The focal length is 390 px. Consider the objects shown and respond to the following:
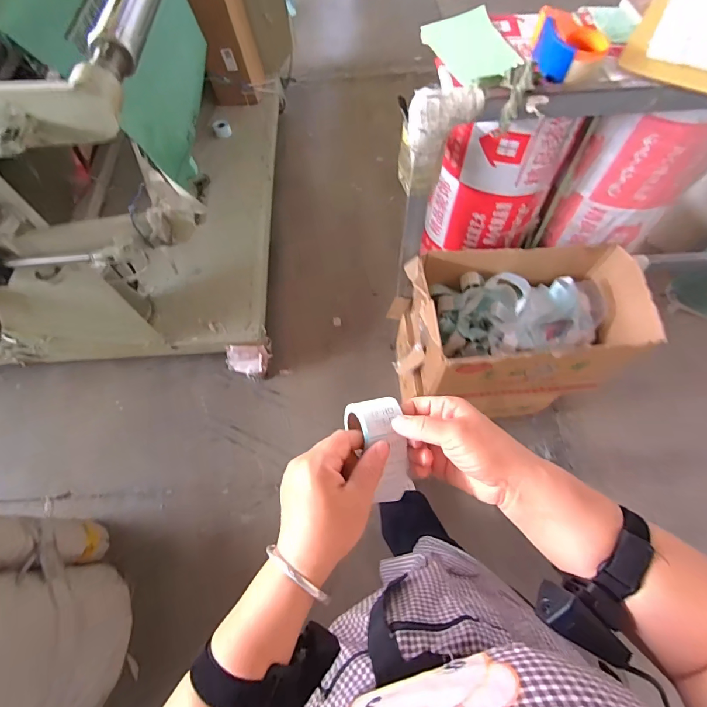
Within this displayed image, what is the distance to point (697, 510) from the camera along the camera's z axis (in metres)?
1.251

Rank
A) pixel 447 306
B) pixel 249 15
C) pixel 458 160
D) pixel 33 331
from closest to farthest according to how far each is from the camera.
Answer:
pixel 458 160
pixel 447 306
pixel 33 331
pixel 249 15

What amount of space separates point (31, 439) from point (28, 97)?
1.354 m

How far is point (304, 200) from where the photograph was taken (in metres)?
2.162

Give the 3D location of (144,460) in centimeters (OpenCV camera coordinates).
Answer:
(-74.3, 38.1, 137.2)

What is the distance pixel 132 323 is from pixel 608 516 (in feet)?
4.492

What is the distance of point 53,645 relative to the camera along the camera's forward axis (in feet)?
2.887

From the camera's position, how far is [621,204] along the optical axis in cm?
94.4

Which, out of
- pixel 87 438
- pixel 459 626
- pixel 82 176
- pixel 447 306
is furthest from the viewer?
pixel 82 176

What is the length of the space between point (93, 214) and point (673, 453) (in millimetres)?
2291

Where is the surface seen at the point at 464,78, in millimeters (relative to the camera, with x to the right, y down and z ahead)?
(206, -513, 721)

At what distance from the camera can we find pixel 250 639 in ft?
0.912

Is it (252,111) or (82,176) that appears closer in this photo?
(82,176)

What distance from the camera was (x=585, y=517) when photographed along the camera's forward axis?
310 millimetres

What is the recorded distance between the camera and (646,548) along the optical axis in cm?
29.5

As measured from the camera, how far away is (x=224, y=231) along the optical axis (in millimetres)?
1588

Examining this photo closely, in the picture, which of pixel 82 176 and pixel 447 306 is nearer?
pixel 447 306

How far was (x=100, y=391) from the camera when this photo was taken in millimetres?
1513

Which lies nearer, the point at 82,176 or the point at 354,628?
the point at 354,628

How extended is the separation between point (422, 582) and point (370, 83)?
235.0 centimetres

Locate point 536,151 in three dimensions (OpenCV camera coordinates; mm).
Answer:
(392, -432, 827)

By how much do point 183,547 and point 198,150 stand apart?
1739 millimetres

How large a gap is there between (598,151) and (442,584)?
3.177ft
